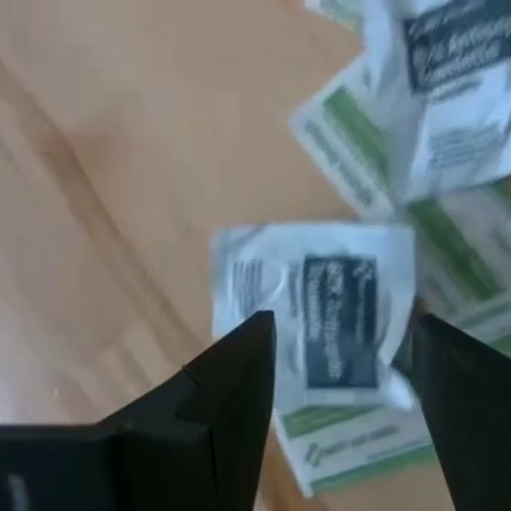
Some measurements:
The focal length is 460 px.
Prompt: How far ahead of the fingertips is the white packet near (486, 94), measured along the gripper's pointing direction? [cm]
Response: 2.5 centimetres

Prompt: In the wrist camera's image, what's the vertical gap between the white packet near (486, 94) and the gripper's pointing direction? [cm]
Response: Up: 5.5 centimetres

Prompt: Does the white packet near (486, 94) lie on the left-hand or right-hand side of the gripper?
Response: Right

